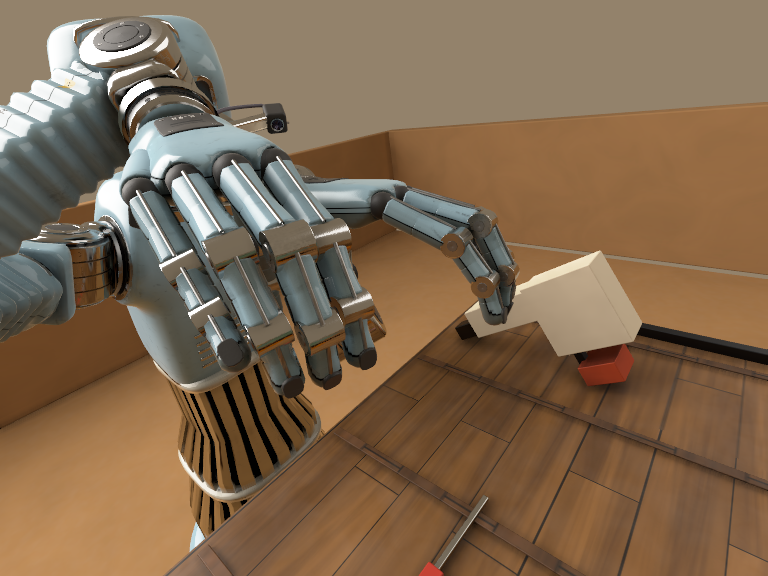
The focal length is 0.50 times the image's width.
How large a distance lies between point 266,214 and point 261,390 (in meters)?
0.75

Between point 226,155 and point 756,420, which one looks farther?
point 756,420

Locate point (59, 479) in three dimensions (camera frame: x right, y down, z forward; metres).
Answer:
(-1.283, 0.757, 1.562)

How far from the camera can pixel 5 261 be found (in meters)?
0.40

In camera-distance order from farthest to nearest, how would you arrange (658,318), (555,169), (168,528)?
(555,169)
(658,318)
(168,528)

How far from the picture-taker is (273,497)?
0.54m

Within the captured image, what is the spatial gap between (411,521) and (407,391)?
0.23 metres

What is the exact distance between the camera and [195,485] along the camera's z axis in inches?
35.06

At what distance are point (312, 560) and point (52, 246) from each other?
465mm

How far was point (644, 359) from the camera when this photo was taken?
68.4 centimetres

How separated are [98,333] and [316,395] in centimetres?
128.7

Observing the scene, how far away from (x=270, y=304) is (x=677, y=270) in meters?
2.92

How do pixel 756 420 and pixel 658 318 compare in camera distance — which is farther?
pixel 658 318

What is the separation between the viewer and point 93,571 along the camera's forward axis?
3.978 ft

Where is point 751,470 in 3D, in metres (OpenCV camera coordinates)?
(0.448, 0.222, 0.482)

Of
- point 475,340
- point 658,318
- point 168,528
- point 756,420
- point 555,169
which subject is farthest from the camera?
point 555,169

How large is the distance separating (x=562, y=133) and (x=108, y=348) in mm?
3045

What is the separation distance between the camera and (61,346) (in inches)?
79.13

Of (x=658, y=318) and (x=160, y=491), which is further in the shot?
(x=658, y=318)

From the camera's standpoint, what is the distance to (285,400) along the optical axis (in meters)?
0.86

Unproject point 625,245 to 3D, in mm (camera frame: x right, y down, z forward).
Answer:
(1614, -284, 2641)

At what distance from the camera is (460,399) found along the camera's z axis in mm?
655

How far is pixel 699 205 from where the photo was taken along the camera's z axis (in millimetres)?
2298
